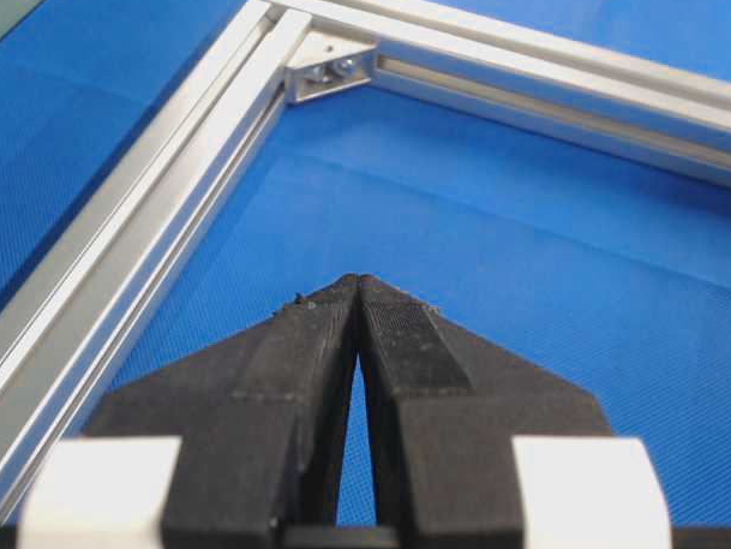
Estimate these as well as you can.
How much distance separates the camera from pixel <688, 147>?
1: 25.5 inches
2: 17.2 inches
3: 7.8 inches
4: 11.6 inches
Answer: 4
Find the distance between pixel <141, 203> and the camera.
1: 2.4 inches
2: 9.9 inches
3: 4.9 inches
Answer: 2
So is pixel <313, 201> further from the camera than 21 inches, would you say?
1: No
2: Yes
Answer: 1
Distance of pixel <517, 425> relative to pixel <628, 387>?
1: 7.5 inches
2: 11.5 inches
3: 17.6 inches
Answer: 1
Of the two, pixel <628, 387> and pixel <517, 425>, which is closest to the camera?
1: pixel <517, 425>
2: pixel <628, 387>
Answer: 1
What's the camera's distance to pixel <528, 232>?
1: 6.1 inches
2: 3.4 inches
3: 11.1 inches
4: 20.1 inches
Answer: 3
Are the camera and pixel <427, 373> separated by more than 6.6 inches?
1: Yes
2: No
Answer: 2
